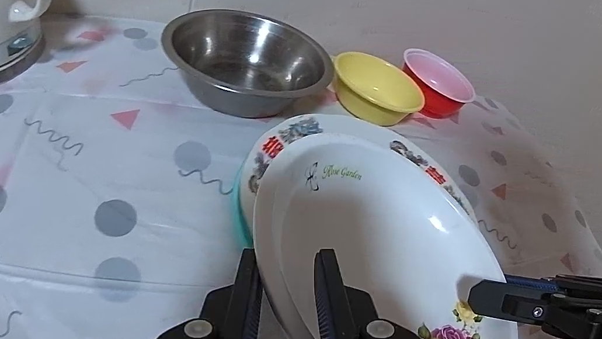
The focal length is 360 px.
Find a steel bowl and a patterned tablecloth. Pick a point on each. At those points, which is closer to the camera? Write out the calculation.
Steel bowl: pixel (246, 61), depth ~ 39.7 cm
Patterned tablecloth: pixel (16, 196), depth ~ 20.8 cm
Depths: 20.8 < 39.7
Answer: patterned tablecloth
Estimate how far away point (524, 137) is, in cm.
52.4
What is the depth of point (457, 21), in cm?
52.5
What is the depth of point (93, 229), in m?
0.216
